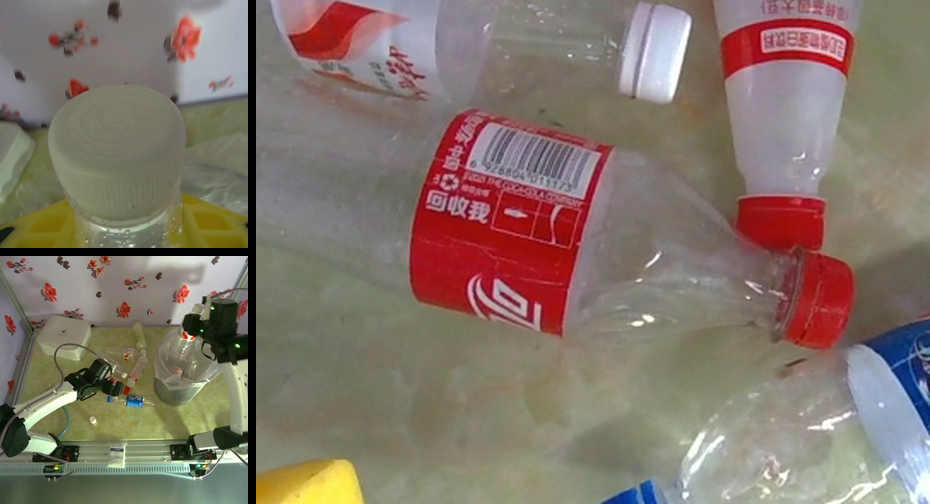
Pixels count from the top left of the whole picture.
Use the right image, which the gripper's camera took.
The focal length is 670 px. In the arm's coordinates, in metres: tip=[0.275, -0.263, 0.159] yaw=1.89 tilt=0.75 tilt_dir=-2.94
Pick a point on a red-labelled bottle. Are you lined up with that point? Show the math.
Red-labelled bottle: pixel (583, 246)
Going straight down, the gripper lands at: (647, 423)
Offset right in the image ≈ -0.022 m
Offset up in the image ≈ 0.048 m
Image right, in the arm's axes = (cos(yaw), sin(yaw)) = (cos(1.89), sin(1.89)) = (-0.314, 0.949)
Image up, in the arm's axes = (-sin(yaw), cos(yaw)) = (-0.949, -0.314)
Move = offset right * image right + offset up * image up = -0.022 * (-0.314, 0.949) + 0.048 * (-0.949, -0.314) = (-0.039, -0.036) m
New position = tip + move = (0.275, -0.263) + (-0.039, -0.036) = (0.236, -0.299) m
Distance to move = sqrt((-0.039)^2 + (-0.036)^2) = 0.053 m
Lined up (within 0.02 m)? 0.053 >= 0.02, so no
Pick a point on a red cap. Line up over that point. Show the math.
Red cap: pixel (782, 223)
Going straight down, the gripper lands at: (647, 423)
Offset right in the image ≈ 0.042 m
Offset up in the image ≈ 0.066 m
Image right, in the arm's axes = (cos(yaw), sin(yaw)) = (cos(1.89), sin(1.89)) = (-0.314, 0.949)
Image up, in the arm's axes = (-sin(yaw), cos(yaw)) = (-0.949, -0.314)
Move = offset right * image right + offset up * image up = 0.042 * (-0.314, 0.949) + 0.066 * (-0.949, -0.314) = (-0.076, 0.019) m
New position = tip + move = (0.275, -0.263) + (-0.076, 0.019) = (0.199, -0.244) m
Distance to move = sqrt((-0.076)^2 + 0.019^2) = 0.078 m
Lined up before the move (within 0.02 m)? 0.078 >= 0.02, so no
